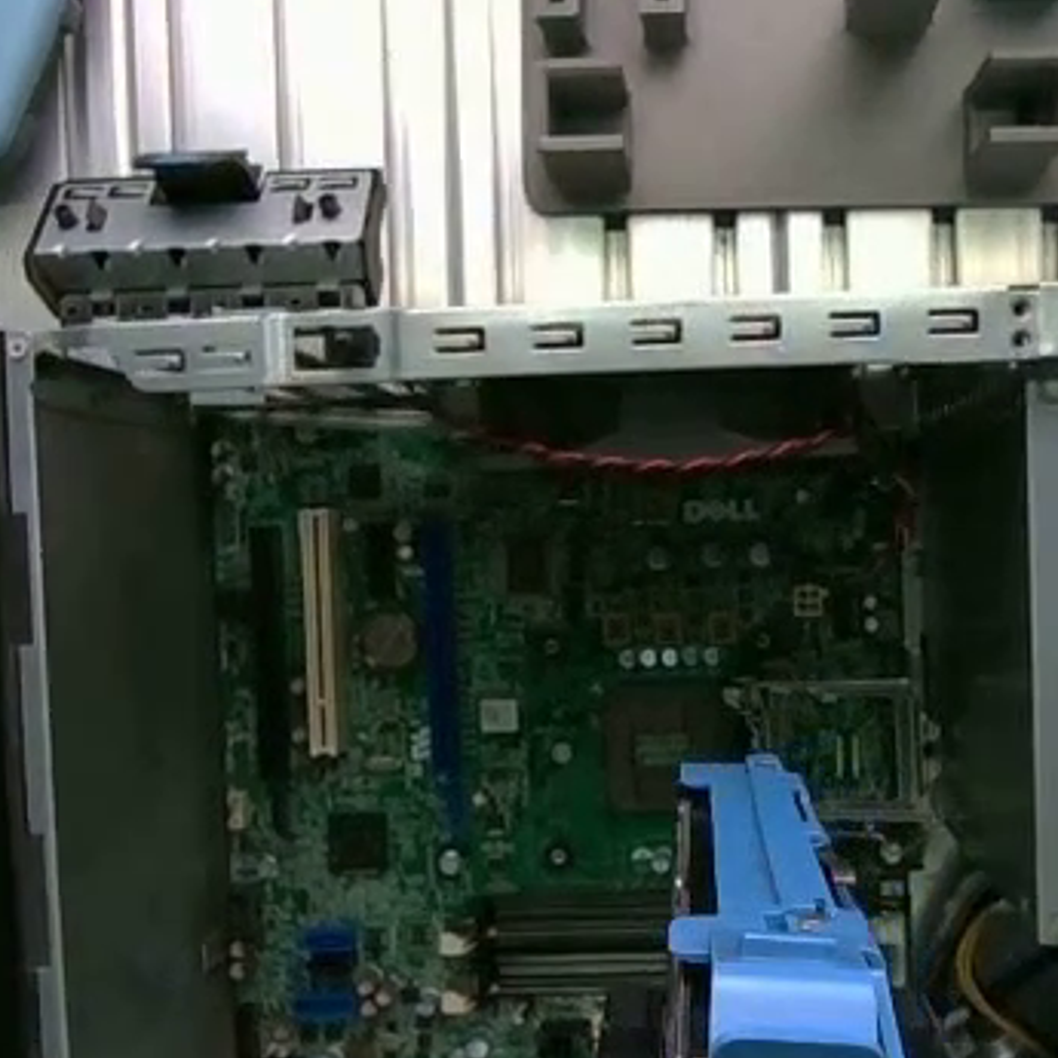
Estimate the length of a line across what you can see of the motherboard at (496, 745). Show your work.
True size ≈ 24.5 cm
Endpoints: (229, 753), (925, 734)
Apparent size = sqrt((925 - 229)^2 + (753 - 734)^2) = 696 px
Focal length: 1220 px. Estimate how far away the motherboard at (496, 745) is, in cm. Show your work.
Depth = focal length * true size / apparent size = 1220 * 24.5 / 696 = 42.9 cm
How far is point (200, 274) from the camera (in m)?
0.32
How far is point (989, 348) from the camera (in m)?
0.27
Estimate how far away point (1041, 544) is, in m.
0.29
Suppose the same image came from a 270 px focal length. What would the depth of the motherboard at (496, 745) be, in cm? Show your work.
Depth = focal length * true size / apparent size = 270 * 24.5 / 696 = 9.5 cm
